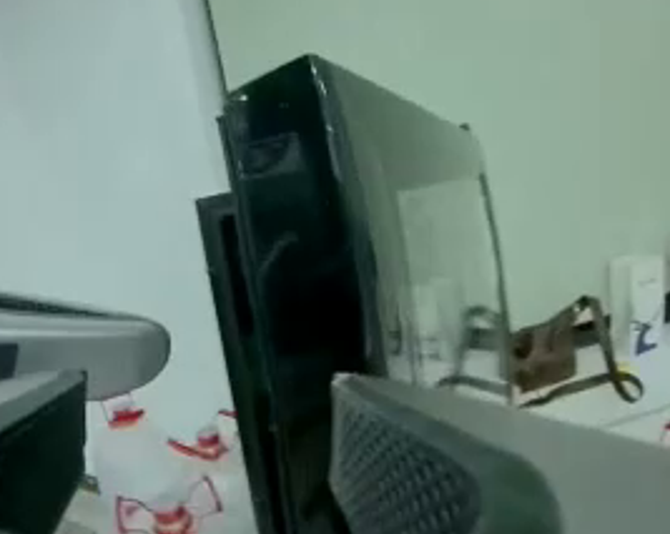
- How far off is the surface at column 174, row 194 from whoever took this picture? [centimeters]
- About 103.8 cm.
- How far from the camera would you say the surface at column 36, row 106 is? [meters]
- About 1.031 m.
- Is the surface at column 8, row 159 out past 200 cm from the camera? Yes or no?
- No.
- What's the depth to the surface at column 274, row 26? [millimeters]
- About 1075 mm.
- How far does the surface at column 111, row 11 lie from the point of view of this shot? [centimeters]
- About 94.1 cm.
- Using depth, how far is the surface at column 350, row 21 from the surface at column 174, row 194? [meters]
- About 0.780 m.
